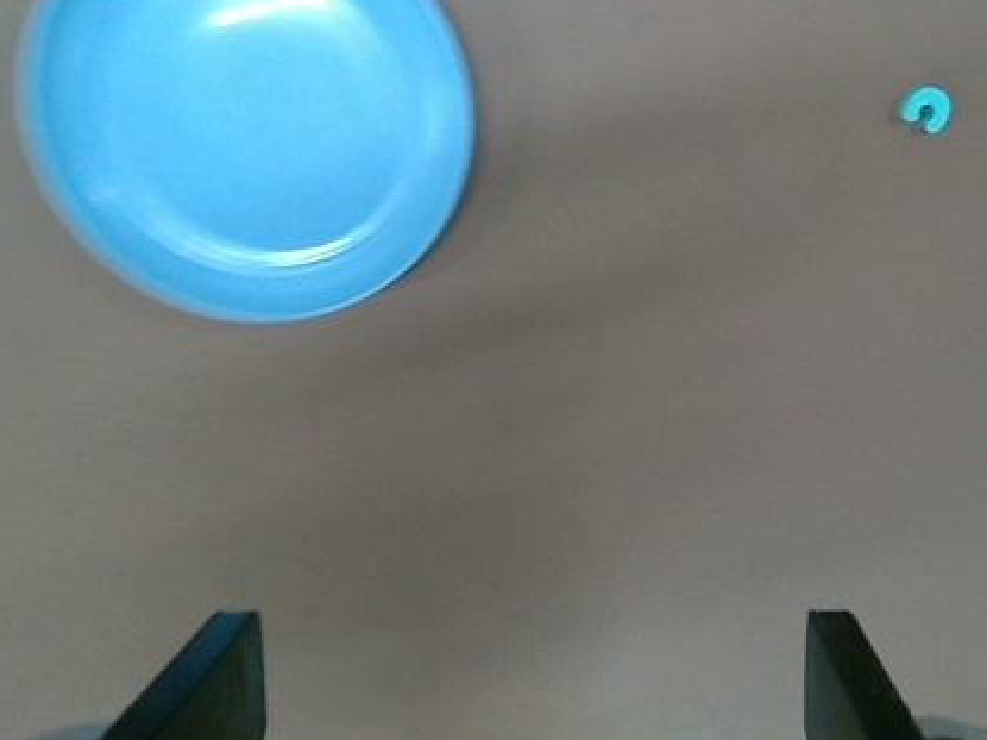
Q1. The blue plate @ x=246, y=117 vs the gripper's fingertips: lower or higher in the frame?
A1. Higher.

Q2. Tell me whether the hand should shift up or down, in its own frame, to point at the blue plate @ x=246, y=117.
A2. Up.

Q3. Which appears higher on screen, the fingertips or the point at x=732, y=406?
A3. The point at x=732, y=406.

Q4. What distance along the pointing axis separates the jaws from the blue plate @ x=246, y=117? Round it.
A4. About 28 cm.

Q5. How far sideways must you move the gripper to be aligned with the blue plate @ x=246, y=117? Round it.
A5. 16 cm to the left.

